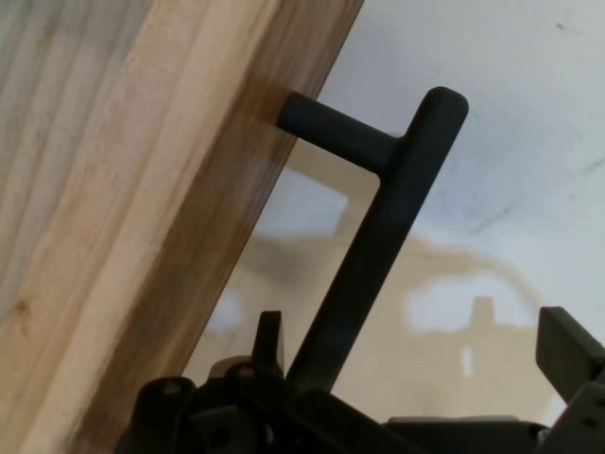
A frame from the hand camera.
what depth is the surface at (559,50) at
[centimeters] 24.8 centimeters
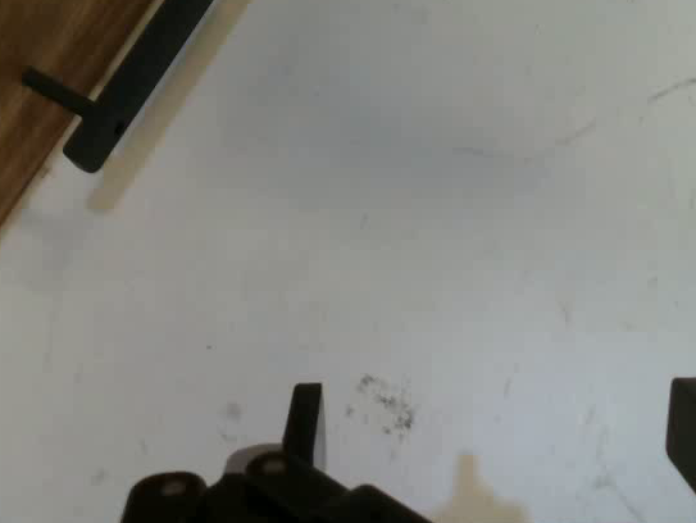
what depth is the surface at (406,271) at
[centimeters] 41.4 centimeters
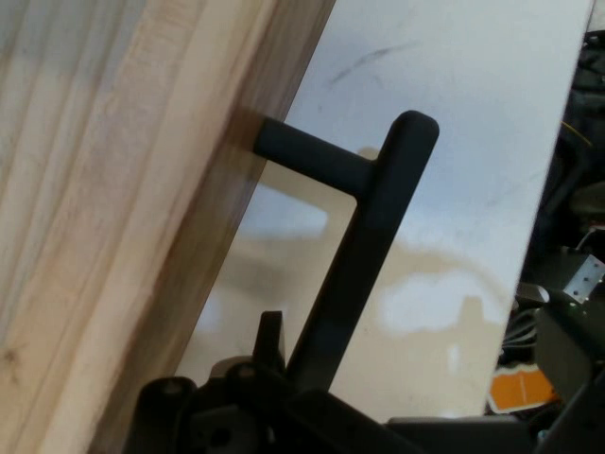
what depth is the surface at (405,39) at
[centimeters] 25.7 centimeters
